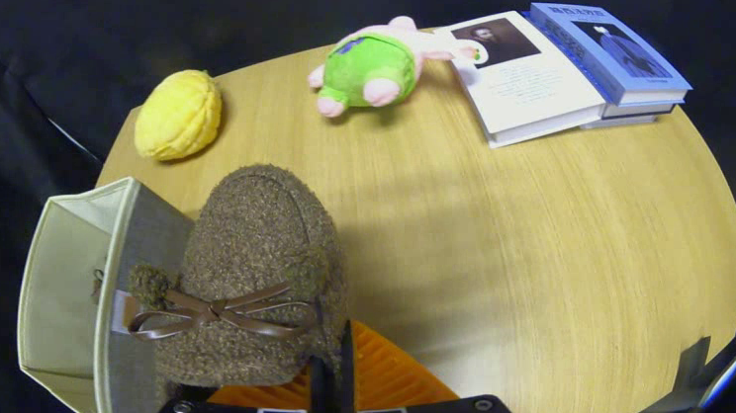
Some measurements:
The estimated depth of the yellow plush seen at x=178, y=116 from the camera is 39.2 centimeters.
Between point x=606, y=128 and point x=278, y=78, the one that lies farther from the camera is point x=278, y=78.
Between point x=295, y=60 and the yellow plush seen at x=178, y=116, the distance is 27.2 centimeters.
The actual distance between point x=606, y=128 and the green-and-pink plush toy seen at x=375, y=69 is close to 34.2 centimeters.
